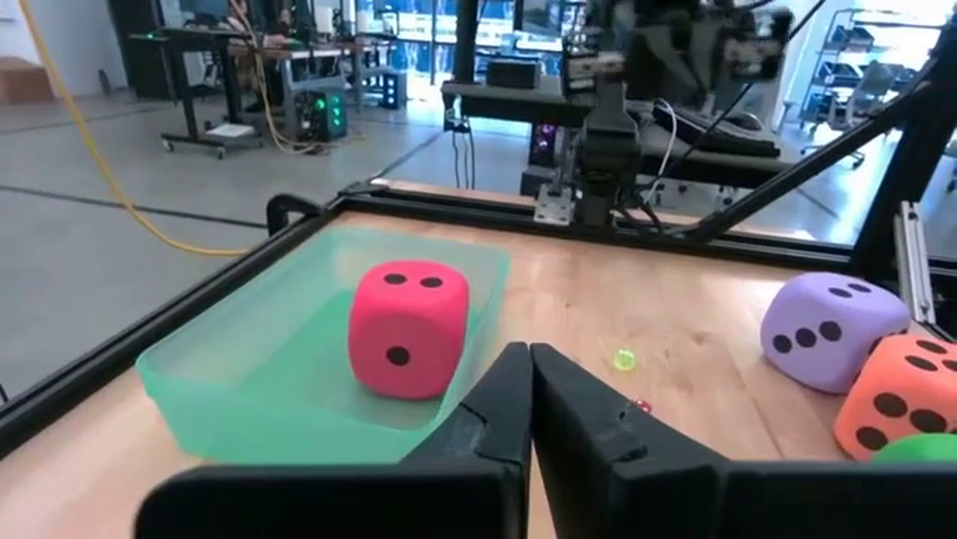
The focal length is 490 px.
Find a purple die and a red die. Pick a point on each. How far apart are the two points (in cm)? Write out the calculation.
Purple die: at (832, 313), depth ≈ 38.2 cm
Red die: at (410, 304), depth ≈ 32.5 cm
Gap in the image plane ≈ 32.7 cm
Depth gap = 38.2 - 32.5 = 5.7 cm
Distance = √(gap in the image plane² + depth gap²) = √(32.7² + 5.7²) = 33.2 cm
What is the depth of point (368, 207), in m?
0.718
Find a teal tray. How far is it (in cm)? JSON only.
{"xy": [263, 403], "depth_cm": 26.7}
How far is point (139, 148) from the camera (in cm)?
420.6
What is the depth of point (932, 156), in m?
0.561
